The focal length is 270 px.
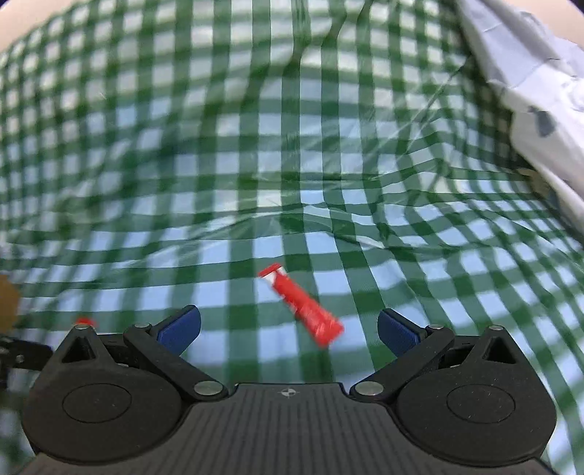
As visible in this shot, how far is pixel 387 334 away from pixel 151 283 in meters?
0.240

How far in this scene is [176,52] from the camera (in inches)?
12.09

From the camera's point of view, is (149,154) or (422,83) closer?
(149,154)

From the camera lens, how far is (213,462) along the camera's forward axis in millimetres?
34

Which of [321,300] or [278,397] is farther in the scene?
[321,300]

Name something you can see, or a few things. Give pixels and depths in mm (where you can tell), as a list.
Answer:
- white crumpled sheet (529, 80)
- cloth (255, 145): 370 mm

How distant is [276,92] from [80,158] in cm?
33.2

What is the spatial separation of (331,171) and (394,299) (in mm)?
218

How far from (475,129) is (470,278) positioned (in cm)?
35.1

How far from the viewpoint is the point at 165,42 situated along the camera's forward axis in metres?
0.297

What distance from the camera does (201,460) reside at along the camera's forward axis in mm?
34

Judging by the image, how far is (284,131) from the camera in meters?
0.371

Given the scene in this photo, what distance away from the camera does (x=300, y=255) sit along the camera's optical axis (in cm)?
28.8

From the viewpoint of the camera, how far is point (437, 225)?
1.047 ft

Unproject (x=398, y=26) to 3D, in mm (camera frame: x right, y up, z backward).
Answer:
(189, 379, -335)

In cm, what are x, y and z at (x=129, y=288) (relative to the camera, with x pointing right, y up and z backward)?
(-17.4, -4.7, -25.7)

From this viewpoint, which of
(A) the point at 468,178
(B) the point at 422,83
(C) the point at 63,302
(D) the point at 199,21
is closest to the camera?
(C) the point at 63,302

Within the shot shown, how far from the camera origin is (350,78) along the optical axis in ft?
1.182
